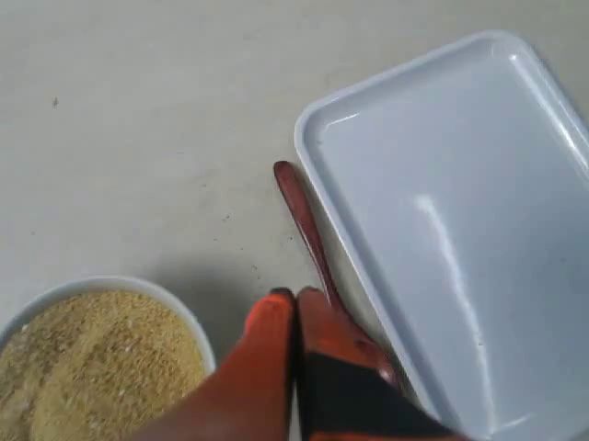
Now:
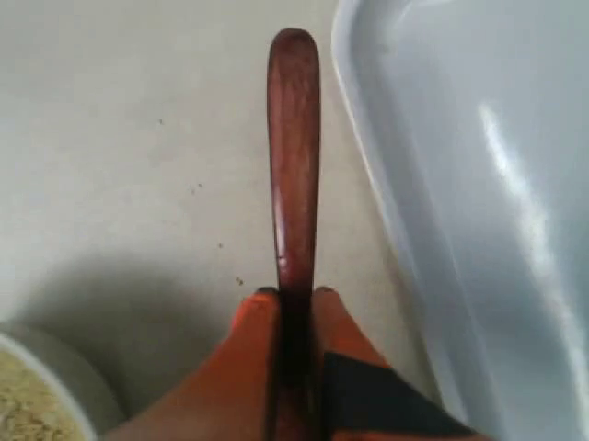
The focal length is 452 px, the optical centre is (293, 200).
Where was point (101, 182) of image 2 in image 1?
[170, 220]
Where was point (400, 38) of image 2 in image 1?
[327, 136]
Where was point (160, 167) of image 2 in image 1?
[205, 209]
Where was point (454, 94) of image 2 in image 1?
[356, 161]
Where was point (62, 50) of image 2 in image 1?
[146, 150]
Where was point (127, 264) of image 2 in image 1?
[187, 265]
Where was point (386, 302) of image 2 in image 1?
[335, 270]
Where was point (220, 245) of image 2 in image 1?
[242, 248]
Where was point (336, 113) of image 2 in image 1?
[299, 174]
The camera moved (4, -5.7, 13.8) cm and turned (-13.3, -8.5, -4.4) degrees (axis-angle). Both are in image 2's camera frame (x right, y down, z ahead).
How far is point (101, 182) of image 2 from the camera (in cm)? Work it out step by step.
In image 1: (170, 220)
Lens distortion: small
Corrected for the turn = (170, 220) rotated by (13.3, 8.5, 4.4) degrees = (241, 108)
Disparity in x = 241 - 101 = 140 px
Pixels from centre = 241 - 293 = -52 px
Depth = (focal length * move right - pixels from centre * move ahead) / disparity = (452 * 4 - (-52) * 13.8) / 140 = (1808 - (-717.6)) / 140 = 2525.6 / 140 = 18.0 cm
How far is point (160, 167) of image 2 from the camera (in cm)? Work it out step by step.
In image 1: (205, 209)
Lens distortion: small
Corrected for the turn = (205, 209) rotated by (13.3, 8.5, 4.4) degrees = (276, 99)
Disparity in x = 276 - 160 = 116 px
Pixels from centre = 276 - 293 = -17 px
Depth = (focal length * move right - pixels from centre * move ahead) / disparity = (452 * 4 - (-17) * 13.8) / 116 = (1808 - (-234.6)) / 116 = 2042.6 / 116 = 17.6 cm
